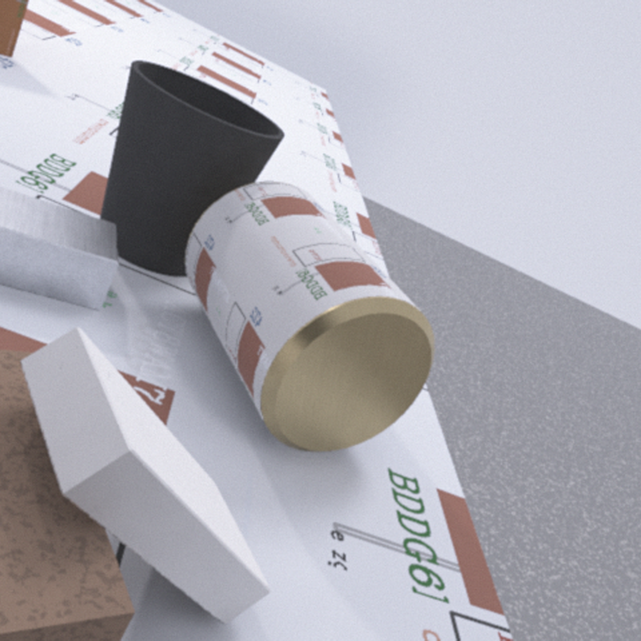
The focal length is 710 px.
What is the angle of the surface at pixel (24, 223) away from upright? about 90°
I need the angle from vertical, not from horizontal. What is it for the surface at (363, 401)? about 0°
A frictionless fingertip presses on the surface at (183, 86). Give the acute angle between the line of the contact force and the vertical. about 82°
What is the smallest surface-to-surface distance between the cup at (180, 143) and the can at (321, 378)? about 15 mm
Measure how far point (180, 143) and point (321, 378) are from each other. about 136 mm
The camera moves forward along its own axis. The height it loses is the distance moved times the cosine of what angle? about 68°
